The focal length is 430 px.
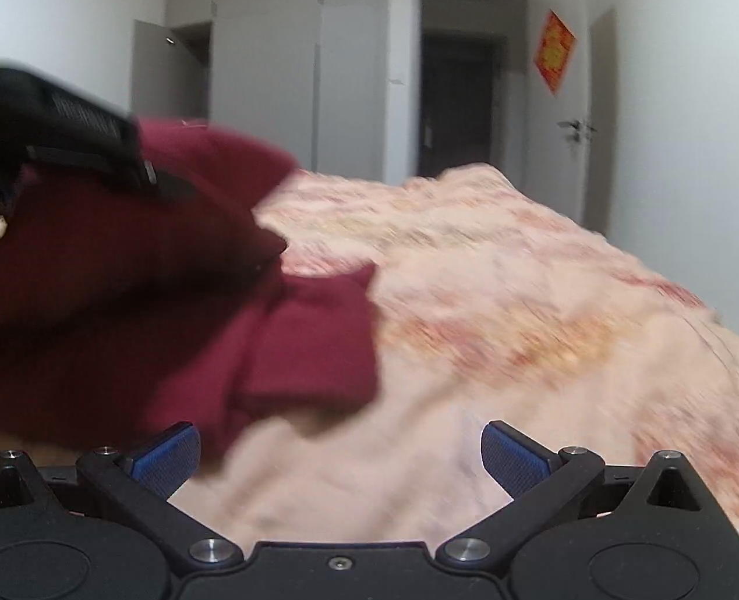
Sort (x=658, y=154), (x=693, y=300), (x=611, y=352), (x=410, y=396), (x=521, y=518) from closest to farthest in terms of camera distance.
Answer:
(x=521, y=518), (x=410, y=396), (x=611, y=352), (x=693, y=300), (x=658, y=154)

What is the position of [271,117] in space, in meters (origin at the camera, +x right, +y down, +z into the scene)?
(-0.690, -1.320, 2.891)

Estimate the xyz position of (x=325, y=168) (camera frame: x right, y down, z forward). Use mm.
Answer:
(-300, -931, 2974)

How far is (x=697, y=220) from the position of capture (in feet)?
4.926

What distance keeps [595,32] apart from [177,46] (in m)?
3.205

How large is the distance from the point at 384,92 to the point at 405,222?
7.950 feet

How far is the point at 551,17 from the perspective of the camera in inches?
82.98

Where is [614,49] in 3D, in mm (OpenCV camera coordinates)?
(1533, -1556, 2042)

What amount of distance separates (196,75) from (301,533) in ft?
13.366

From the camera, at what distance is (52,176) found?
6.59 inches

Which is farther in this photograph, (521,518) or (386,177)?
(386,177)

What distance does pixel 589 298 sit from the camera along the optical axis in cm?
39.9

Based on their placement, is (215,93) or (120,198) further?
(215,93)

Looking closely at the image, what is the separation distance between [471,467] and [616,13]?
292.8cm

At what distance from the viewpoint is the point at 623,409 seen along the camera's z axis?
0.218 metres

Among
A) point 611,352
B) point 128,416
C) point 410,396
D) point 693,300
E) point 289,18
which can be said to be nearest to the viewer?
point 128,416

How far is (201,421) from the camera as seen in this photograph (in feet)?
0.626

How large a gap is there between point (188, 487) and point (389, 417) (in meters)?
0.111

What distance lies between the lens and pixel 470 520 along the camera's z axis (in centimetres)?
16.1

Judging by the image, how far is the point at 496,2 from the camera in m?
2.716

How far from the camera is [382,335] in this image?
0.314 m

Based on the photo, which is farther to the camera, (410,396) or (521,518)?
(410,396)

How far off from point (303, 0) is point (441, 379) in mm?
3260
